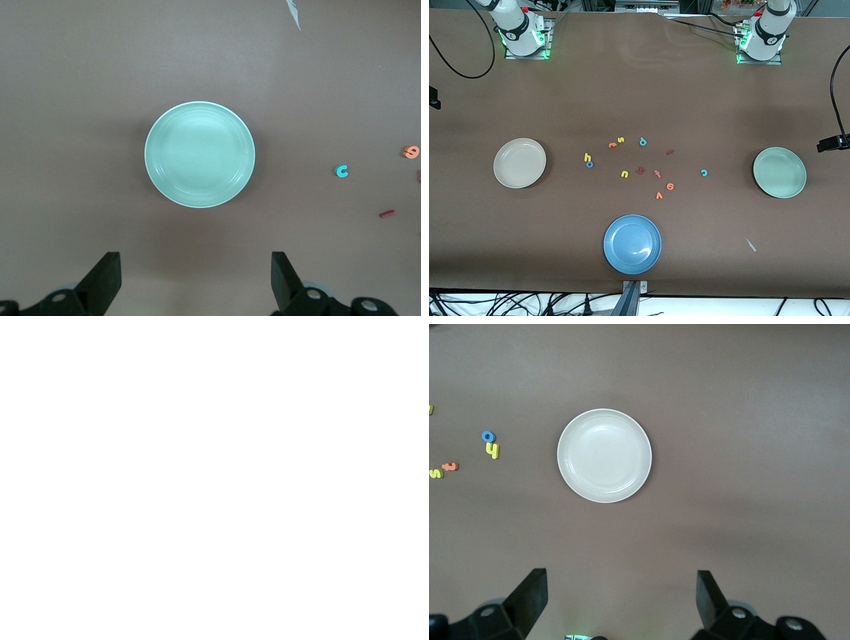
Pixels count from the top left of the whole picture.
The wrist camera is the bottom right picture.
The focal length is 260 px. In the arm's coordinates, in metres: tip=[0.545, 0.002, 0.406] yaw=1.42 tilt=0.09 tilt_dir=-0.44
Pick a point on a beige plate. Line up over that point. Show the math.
Beige plate: at (604, 456)
Going straight down, the gripper lands at: (638, 474)
Error right in the image ≈ -0.075 m
Error up in the image ≈ 0.040 m
Image right, in the arm's axes = (cos(yaw), sin(yaw)) = (cos(1.42), sin(1.42)) = (0.150, 0.989)
Image up, in the arm's axes = (-sin(yaw), cos(yaw)) = (-0.989, 0.150)
Move = error right · image right + error up · image up = -0.075 · (0.150, 0.989) + 0.040 · (-0.989, 0.150) = (-0.051, -0.068) m
New position = tip + move = (0.545, 0.002) + (-0.051, -0.068) = (0.494, -0.066) m
Distance to move = √((-0.051)² + (-0.068)²) = 0.085 m
Already lined up (within 0.02 m)? 0.085 ≥ 0.02, so no
